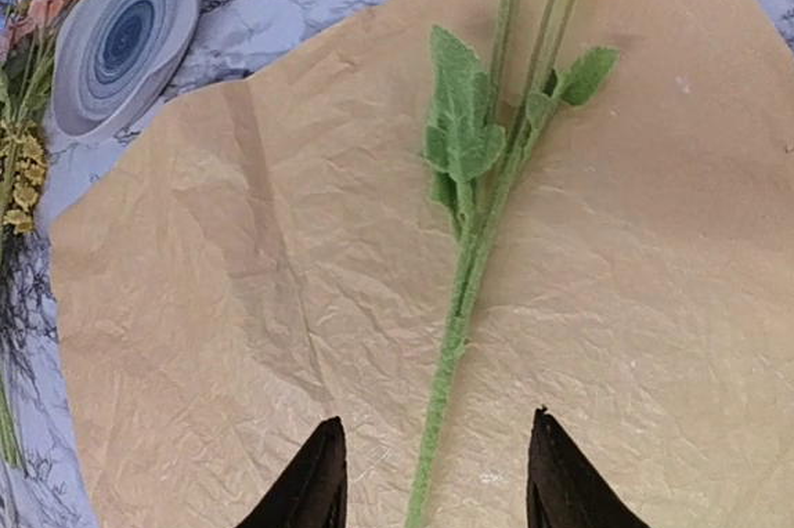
- For this frame, decide whether the end effector is aligned with the paper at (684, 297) to within 0.05 m.
- Nope
- How much reach is still needed along the approach axis to get level with the paper (meters)? Roughly is fine.
- 0.08 m
